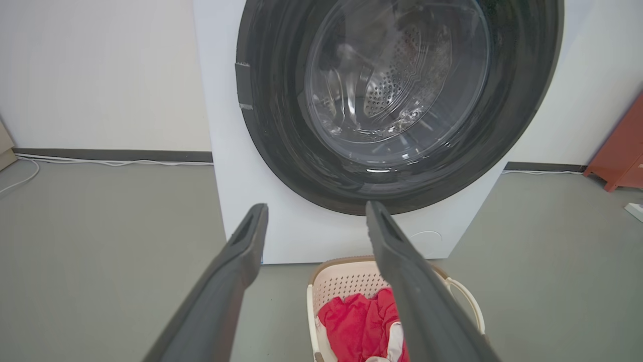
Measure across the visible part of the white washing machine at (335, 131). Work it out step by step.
True span: about 53.8 cm
Edge pixels: (210, 131), (522, 131)
Span in pixels = 522 - 210 = 312 px
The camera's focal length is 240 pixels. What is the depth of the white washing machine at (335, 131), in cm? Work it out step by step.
Distance from the camera = focal length * true span / span in pixels = 240 * 53.8 / 312 = 41.4 cm
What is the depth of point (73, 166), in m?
0.928
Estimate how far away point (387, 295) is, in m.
0.528
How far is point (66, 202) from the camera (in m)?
0.766
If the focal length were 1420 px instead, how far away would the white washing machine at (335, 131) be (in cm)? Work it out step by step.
Distance from the camera = focal length * true span / span in pixels = 1420 * 53.8 / 312 = 244.9 cm
